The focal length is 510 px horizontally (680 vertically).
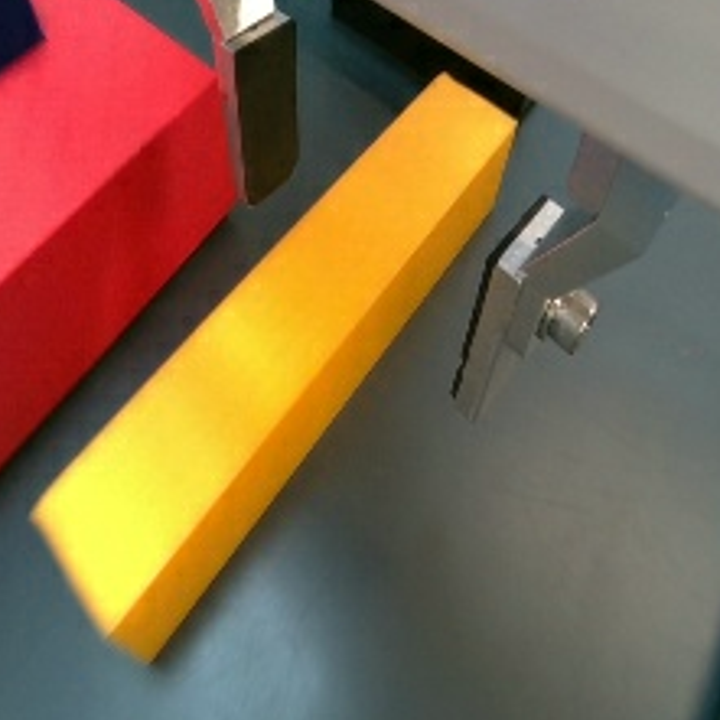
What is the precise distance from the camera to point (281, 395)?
153mm

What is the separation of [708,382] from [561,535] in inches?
3.31

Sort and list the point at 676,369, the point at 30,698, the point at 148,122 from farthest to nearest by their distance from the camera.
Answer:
the point at 676,369 > the point at 148,122 > the point at 30,698

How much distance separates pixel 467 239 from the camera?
22.9cm

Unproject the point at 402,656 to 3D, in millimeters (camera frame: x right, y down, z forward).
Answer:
(13, 70, 160)

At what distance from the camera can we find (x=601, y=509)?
0.184 metres

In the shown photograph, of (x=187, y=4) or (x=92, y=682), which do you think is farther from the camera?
(x=187, y=4)

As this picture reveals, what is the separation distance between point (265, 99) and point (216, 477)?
0.268ft

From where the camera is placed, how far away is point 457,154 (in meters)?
0.201

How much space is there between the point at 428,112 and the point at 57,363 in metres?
0.159

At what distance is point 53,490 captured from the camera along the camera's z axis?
136 millimetres

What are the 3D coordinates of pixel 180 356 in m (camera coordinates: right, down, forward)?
(-0.056, -0.001, 0.156)

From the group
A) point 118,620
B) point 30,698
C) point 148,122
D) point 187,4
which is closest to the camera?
point 118,620

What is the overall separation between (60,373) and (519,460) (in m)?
0.169

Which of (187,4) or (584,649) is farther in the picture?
(187,4)

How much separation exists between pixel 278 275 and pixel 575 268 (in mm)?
102

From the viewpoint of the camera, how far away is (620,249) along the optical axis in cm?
8.8

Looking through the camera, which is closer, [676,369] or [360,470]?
[360,470]

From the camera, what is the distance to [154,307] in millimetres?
207

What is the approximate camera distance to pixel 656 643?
0.167 m

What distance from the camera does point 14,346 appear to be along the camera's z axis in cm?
15.6

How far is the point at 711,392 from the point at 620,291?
4.5 centimetres

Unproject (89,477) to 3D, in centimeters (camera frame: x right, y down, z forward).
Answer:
(-7.6, 2.5, 13.9)
